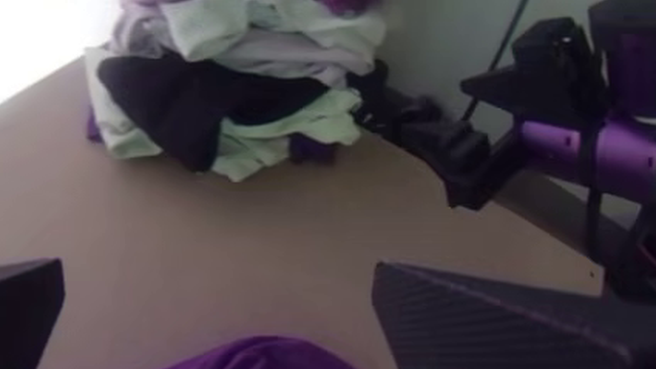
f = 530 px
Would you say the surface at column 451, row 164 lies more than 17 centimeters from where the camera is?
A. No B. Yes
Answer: B. Yes
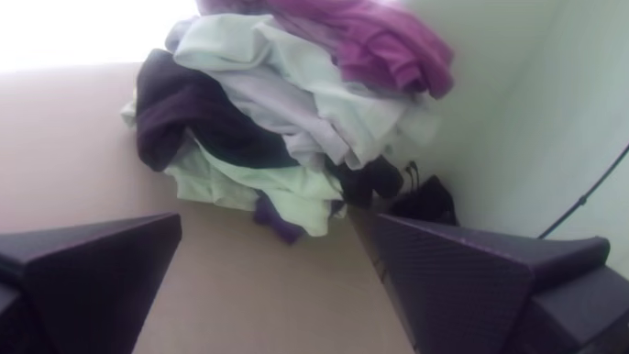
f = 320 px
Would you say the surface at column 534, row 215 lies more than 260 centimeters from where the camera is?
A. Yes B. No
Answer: B. No
